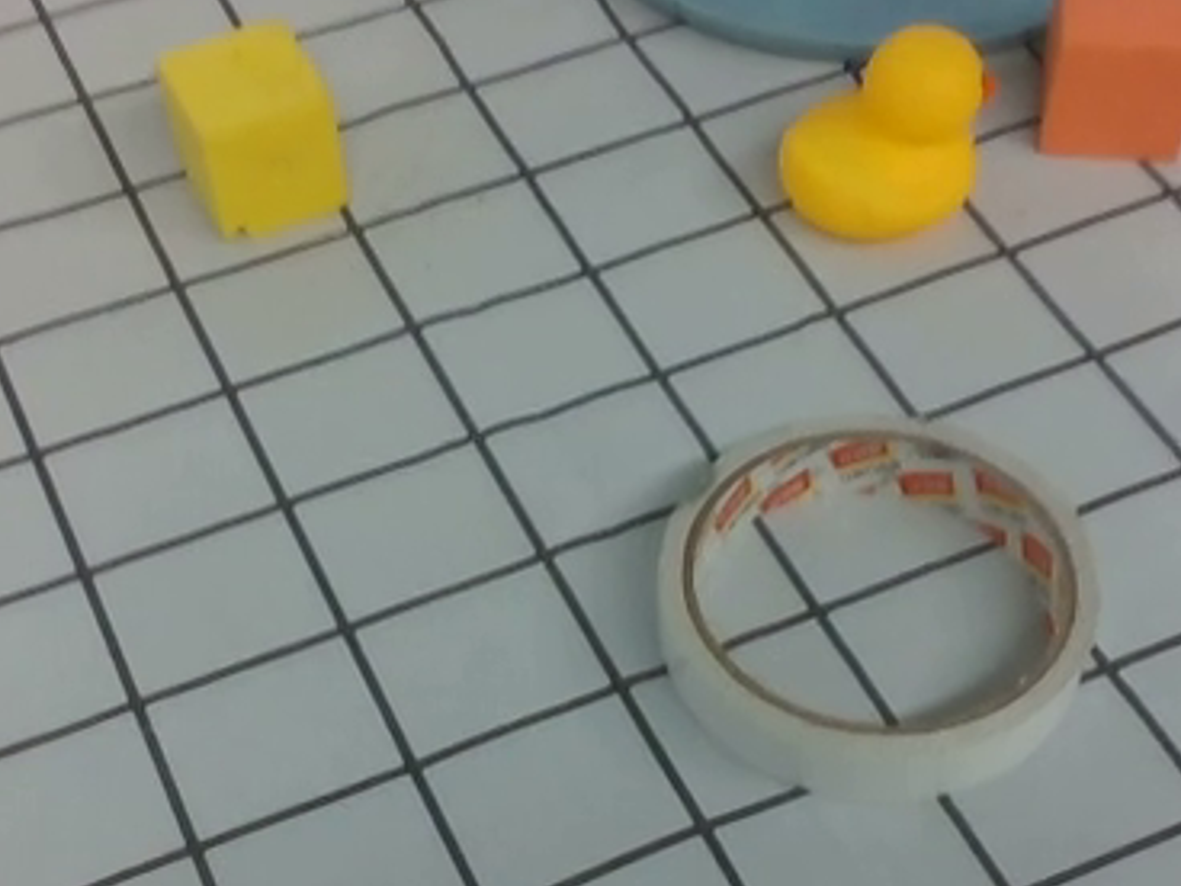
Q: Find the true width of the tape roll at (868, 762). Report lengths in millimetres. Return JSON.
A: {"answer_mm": 90}
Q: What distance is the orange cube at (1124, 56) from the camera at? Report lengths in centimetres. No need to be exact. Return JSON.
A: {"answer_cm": 49}
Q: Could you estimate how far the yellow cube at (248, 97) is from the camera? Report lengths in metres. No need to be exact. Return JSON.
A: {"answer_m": 0.47}
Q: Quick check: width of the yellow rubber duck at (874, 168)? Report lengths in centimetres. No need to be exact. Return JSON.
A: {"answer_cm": 4}
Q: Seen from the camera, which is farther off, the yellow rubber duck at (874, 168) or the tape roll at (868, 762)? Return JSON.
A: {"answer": "yellow rubber duck"}
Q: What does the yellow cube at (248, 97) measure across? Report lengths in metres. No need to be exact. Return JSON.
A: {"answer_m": 0.04}
